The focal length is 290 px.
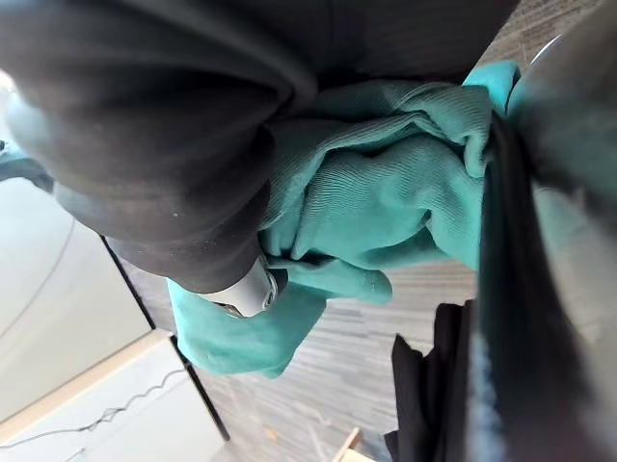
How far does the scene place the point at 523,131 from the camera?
99 mm

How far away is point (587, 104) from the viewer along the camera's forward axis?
0.299ft

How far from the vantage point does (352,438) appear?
1.088 m

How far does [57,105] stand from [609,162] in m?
0.137

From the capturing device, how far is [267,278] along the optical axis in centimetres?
10.8

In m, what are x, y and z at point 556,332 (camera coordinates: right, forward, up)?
(0.059, 0.067, -0.021)

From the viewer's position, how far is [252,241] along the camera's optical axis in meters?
0.086

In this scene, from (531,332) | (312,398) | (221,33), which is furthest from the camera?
(312,398)

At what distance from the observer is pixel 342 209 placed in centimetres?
10.2

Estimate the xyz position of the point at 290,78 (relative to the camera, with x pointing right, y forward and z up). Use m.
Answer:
(-0.002, 0.060, 0.034)

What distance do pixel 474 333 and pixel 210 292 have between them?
75mm

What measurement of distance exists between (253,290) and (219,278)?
0.056 ft

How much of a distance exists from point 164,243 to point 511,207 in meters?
0.092

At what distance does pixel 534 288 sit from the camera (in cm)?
7.4

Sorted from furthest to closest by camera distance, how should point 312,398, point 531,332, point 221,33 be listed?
point 312,398, point 531,332, point 221,33

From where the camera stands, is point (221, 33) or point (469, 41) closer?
point (221, 33)

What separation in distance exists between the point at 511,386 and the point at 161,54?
0.276ft

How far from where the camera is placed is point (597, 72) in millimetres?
90

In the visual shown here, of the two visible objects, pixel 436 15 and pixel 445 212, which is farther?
pixel 445 212

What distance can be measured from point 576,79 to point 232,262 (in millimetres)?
130

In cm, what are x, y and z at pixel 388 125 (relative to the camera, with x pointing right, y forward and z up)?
(2.5, 8.2, 3.3)

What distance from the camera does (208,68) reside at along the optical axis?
4.8 centimetres

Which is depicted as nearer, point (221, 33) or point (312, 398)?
point (221, 33)
